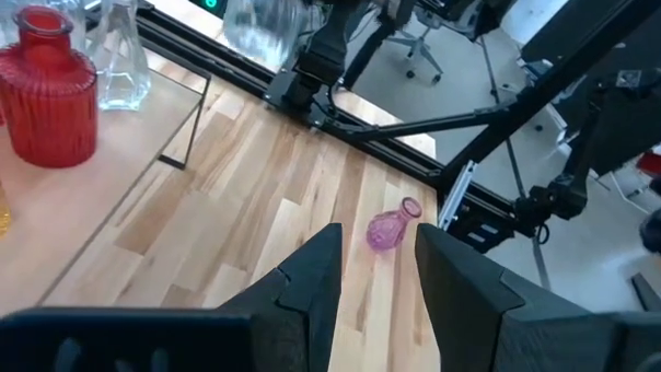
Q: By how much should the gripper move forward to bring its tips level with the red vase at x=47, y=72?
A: 16.5 centimetres.
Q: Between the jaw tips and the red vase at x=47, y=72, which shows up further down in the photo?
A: The jaw tips.
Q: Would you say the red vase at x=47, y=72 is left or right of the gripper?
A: Left.
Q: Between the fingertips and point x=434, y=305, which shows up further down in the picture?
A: Point x=434, y=305.
